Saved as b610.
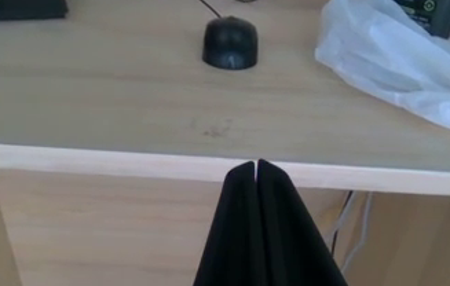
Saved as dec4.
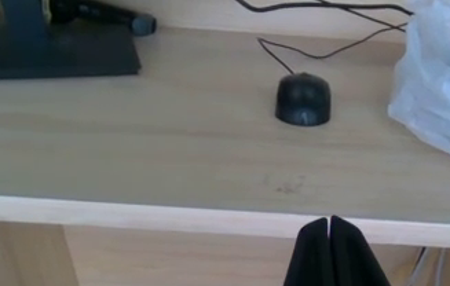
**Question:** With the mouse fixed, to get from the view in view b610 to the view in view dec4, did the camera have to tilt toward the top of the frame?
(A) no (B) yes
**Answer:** (B)

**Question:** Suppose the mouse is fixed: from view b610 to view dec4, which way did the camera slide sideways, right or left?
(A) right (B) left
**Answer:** (B)

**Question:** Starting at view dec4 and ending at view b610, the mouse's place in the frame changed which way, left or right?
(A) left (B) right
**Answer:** (A)

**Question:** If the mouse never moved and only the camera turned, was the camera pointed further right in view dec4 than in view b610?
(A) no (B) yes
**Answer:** (A)

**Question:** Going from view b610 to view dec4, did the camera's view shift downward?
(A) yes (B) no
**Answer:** (B)

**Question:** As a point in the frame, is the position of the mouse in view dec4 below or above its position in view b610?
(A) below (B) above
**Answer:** (A)

